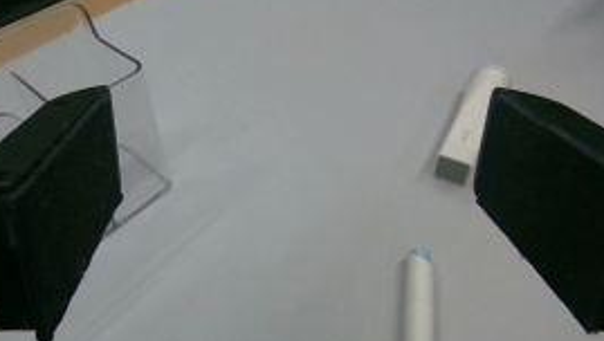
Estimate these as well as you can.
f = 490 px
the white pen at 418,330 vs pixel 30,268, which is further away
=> the white pen at 418,330
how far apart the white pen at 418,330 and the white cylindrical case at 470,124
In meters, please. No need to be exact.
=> 0.13 meters
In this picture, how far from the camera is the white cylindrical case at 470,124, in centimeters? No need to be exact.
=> 29 centimeters
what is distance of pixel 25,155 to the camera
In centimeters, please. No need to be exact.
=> 7 centimeters
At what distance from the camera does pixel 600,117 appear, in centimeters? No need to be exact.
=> 32 centimeters
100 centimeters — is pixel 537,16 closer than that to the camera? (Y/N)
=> Y
